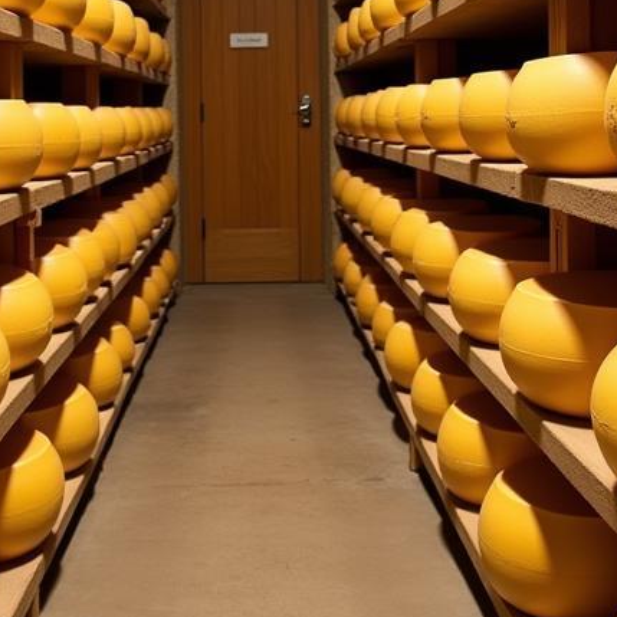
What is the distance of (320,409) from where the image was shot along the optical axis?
11.6 ft

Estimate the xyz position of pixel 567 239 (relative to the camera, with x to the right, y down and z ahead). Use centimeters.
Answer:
(49, -14, 173)

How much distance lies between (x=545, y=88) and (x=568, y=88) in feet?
0.14

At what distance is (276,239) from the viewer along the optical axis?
19.8 feet

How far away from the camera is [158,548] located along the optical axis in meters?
2.43

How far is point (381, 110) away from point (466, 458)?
1.62 m

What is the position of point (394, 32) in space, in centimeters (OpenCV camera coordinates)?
(31, -98, 307)

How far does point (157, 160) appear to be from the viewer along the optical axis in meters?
5.24

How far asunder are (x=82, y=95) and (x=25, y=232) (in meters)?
1.13

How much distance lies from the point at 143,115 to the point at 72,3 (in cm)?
154

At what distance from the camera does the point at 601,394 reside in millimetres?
1212

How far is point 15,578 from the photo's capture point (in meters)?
1.89

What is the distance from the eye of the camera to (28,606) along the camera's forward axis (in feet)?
6.38

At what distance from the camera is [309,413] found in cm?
350

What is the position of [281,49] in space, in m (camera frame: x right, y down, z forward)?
(-0.18, -1.75, 5.80)

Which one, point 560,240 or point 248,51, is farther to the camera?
point 248,51

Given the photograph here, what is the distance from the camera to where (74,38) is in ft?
8.31

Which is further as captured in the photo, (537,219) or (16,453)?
(537,219)

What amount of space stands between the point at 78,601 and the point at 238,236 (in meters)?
4.02

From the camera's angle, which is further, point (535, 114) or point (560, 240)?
point (560, 240)

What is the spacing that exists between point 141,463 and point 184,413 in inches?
20.3

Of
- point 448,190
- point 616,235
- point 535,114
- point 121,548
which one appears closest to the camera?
point 535,114

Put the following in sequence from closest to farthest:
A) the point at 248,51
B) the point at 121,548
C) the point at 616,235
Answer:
the point at 616,235 < the point at 121,548 < the point at 248,51
